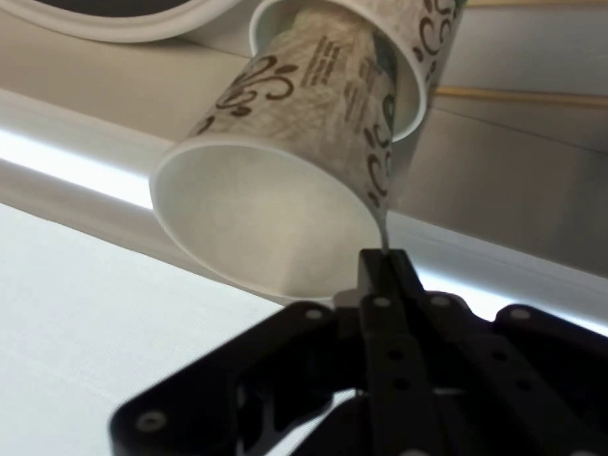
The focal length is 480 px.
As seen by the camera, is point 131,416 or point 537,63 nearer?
point 131,416

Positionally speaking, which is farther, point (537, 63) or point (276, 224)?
point (537, 63)

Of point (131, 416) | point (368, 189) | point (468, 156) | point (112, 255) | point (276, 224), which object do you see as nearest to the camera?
point (131, 416)

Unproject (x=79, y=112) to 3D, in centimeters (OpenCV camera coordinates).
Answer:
(-16.3, -8.3, 34.6)

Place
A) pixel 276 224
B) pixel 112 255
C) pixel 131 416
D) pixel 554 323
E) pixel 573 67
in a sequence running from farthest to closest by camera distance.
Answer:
pixel 112 255, pixel 573 67, pixel 276 224, pixel 554 323, pixel 131 416

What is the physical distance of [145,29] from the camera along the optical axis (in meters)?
0.353

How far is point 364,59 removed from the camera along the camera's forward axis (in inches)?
7.41

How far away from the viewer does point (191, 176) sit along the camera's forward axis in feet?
0.593

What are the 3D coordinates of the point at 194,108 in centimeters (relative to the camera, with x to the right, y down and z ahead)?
(-8.0, -8.7, 35.0)

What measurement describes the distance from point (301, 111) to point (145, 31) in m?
0.251

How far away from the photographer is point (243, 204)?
0.669 ft

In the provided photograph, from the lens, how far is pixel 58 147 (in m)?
0.394

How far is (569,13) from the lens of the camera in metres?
0.275

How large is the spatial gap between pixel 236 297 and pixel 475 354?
0.277 metres

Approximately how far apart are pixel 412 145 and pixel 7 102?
310 mm

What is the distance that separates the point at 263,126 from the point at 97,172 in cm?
29.4

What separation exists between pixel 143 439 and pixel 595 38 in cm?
31.4

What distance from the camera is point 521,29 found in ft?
0.956

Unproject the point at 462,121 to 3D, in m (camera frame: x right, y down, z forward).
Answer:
(0.115, -0.078, 0.355)

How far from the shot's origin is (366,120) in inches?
6.76

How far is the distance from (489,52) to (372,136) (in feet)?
0.604

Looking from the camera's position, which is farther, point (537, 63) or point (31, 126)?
point (31, 126)

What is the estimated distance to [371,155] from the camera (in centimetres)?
16.8
